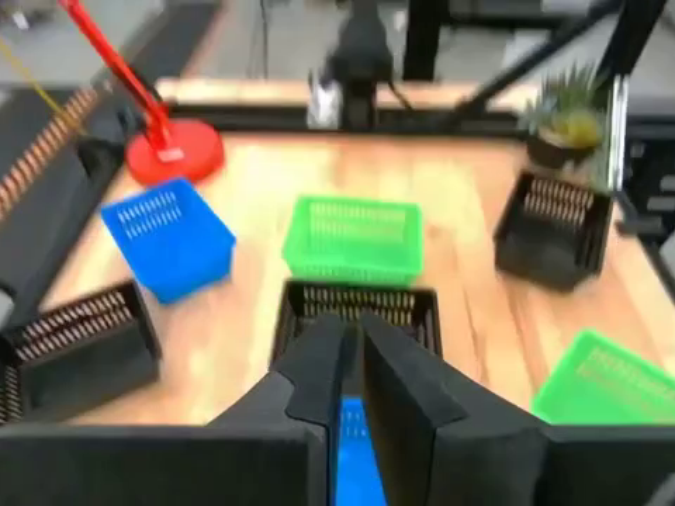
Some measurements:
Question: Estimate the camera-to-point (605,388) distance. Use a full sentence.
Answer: Looking through the camera, point (605,388) is about 46 cm away.

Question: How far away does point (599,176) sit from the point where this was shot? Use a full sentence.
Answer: The z-distance from the camera to point (599,176) is 66 cm.

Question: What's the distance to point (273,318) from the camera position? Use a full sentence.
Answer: The camera sees point (273,318) at a depth of 51 cm.

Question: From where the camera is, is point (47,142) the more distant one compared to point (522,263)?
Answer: Yes.

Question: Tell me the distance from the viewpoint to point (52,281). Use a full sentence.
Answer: Point (52,281) has a depth from the camera of 54 cm.

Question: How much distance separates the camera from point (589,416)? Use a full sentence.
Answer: The z-distance from the camera to point (589,416) is 44 cm.

